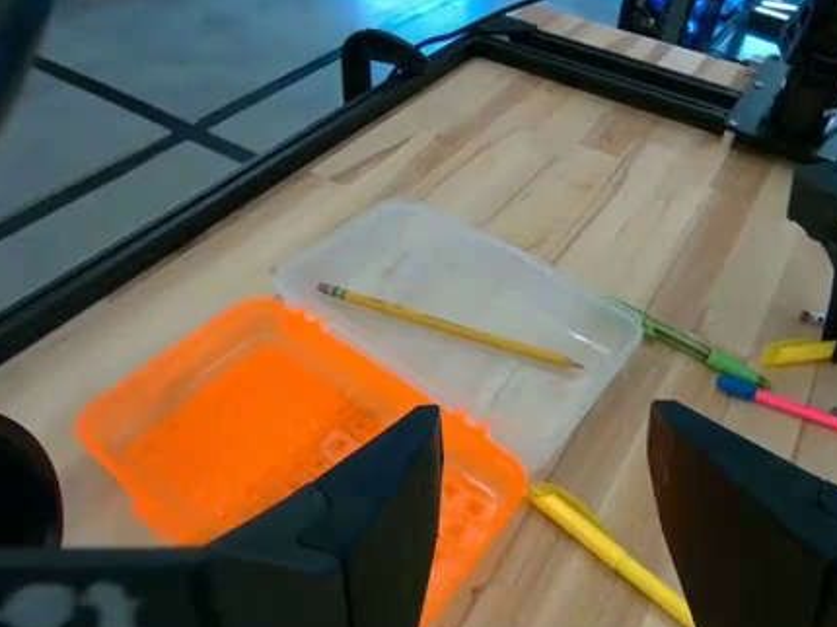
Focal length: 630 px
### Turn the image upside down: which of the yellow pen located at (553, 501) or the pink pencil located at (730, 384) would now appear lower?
the pink pencil

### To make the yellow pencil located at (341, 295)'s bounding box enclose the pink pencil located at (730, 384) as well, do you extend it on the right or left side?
right

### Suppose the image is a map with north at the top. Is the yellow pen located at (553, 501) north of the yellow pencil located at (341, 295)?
no

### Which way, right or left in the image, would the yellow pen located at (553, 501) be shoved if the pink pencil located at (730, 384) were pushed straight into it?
left

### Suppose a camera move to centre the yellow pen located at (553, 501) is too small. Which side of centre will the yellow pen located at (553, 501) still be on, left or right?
right

